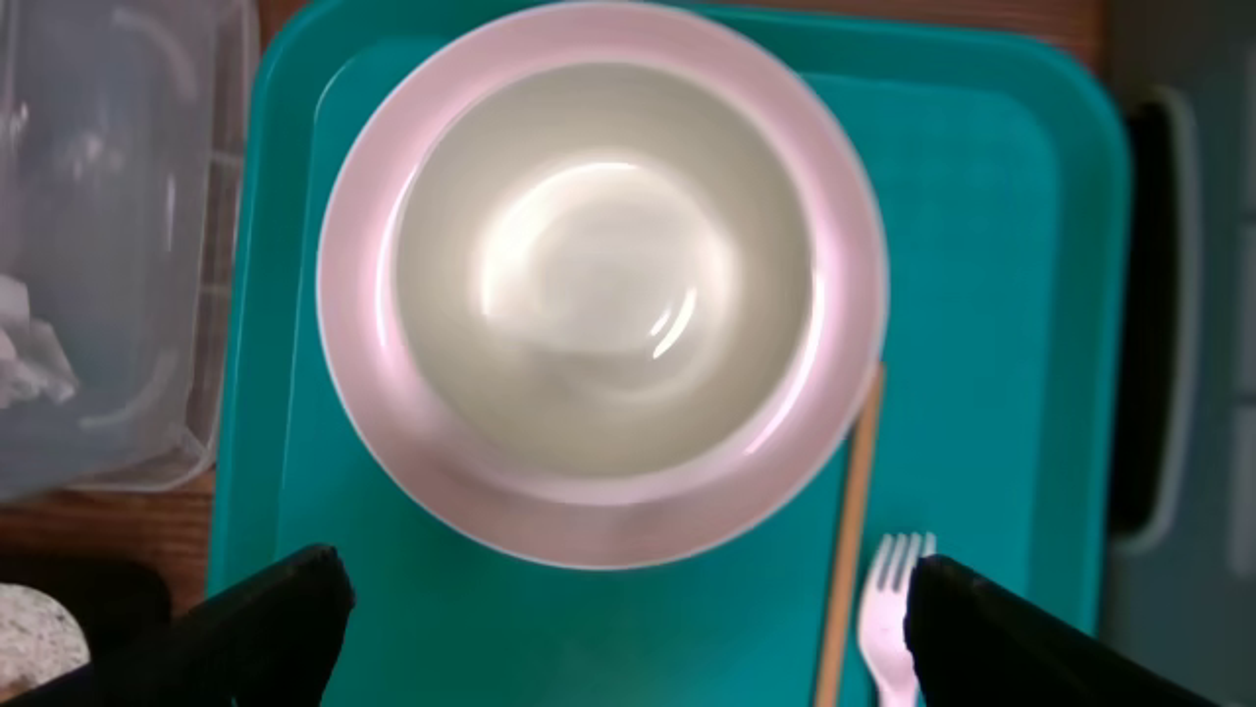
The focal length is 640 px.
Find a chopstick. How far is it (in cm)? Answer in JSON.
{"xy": [866, 429], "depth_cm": 22.5}
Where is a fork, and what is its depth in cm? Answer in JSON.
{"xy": [884, 599], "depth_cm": 22.3}
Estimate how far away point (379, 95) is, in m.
0.23
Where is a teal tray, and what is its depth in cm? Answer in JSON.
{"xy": [978, 120], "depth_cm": 23.1}
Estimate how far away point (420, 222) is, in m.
0.19
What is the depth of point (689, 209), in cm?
22.3
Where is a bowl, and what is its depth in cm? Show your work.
Location: (603, 271)
Edge pixels: (317, 267), (885, 302)
Span in pixels = sqrt((885 - 317)^2 + (302 - 267)^2) = 569 px
Real span ≈ 18.7 cm
Depth = focal length * real span / span in pixels = 640 * 18.7 / 569 = 21.0 cm
